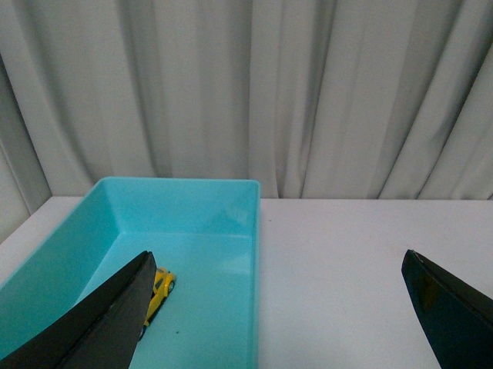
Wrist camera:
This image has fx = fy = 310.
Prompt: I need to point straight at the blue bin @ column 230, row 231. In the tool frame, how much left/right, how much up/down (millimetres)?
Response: Left 33 mm and down 231 mm.

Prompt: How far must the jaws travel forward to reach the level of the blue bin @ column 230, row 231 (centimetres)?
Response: 31.0 cm.

